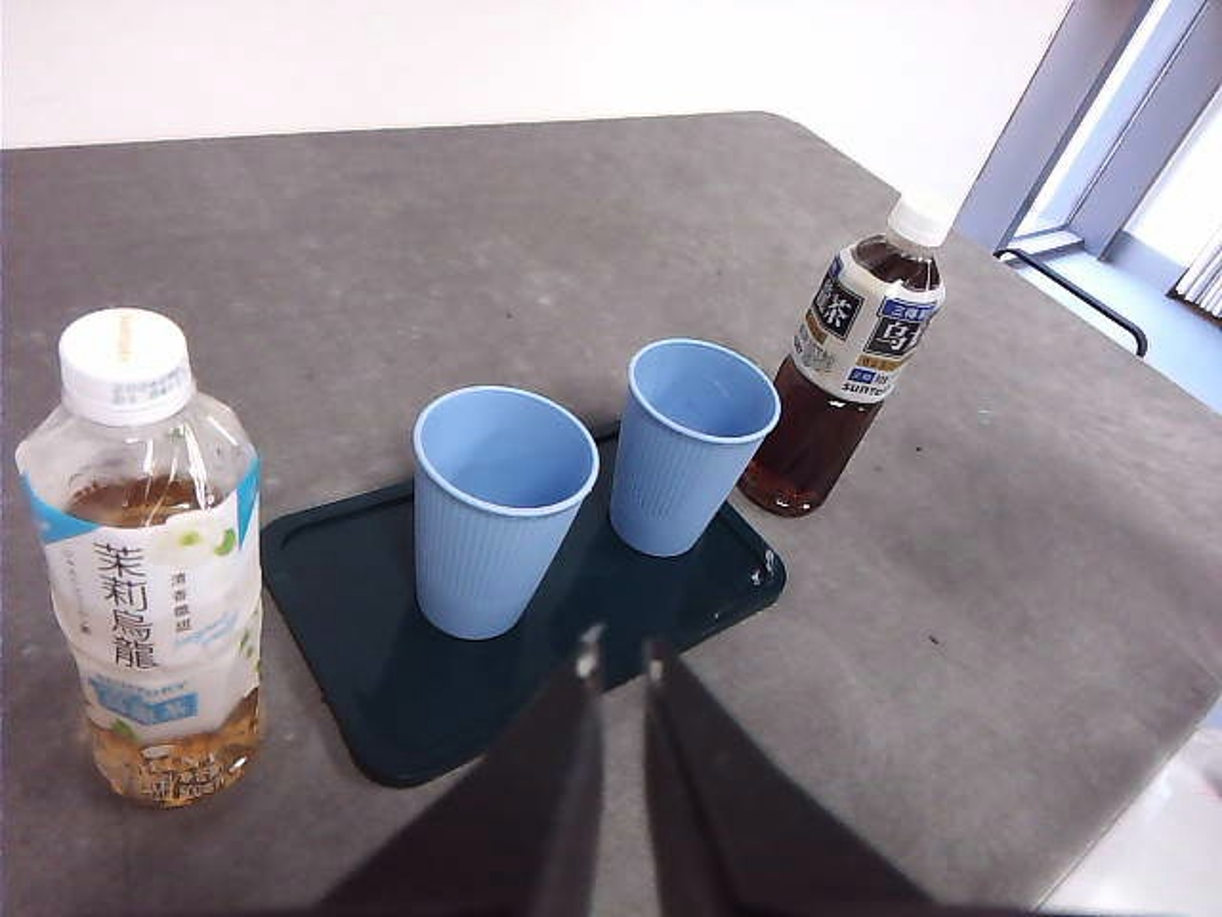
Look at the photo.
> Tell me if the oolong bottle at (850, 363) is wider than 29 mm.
Yes.
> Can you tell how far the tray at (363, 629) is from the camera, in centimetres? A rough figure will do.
About 42 cm.
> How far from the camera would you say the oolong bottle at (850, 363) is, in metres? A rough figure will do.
About 0.47 m.
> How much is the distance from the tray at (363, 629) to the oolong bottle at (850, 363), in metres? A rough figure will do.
About 0.29 m.
